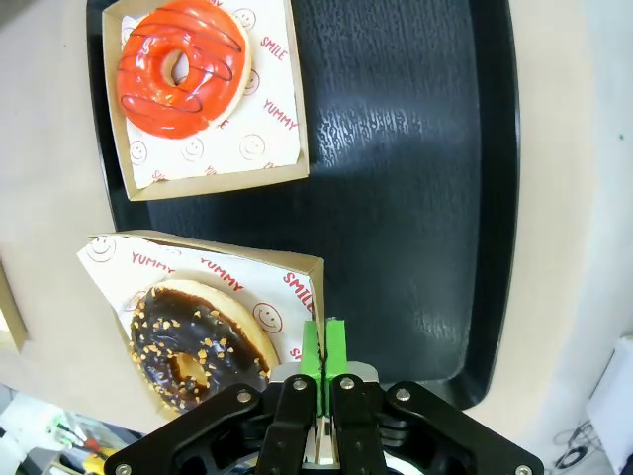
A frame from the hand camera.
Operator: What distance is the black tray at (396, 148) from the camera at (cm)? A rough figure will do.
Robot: 23 cm
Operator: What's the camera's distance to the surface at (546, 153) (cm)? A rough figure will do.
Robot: 22 cm
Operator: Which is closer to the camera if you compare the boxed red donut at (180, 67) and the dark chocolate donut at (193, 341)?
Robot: The dark chocolate donut
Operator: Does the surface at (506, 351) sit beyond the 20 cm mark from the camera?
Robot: Yes
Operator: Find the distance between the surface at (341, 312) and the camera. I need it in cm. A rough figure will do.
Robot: 28 cm
